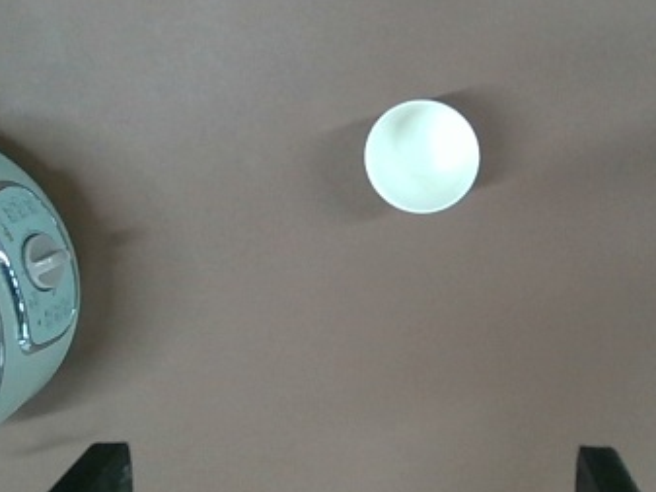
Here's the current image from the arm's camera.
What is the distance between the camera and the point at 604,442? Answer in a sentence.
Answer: The distance between the lens and the point at 604,442 is 63.3 centimetres.
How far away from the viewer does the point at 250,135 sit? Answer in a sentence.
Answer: The distance between the lens and the point at 250,135 is 59.6 centimetres.
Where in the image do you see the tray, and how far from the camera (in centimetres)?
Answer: I don't see the tray anywhere in the frame.
